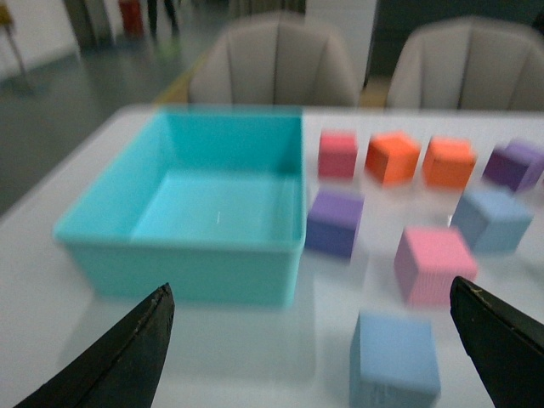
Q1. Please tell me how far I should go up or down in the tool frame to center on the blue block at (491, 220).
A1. Down by 0.140 metres

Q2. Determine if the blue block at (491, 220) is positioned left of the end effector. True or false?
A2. False

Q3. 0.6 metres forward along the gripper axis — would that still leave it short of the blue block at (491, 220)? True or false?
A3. False

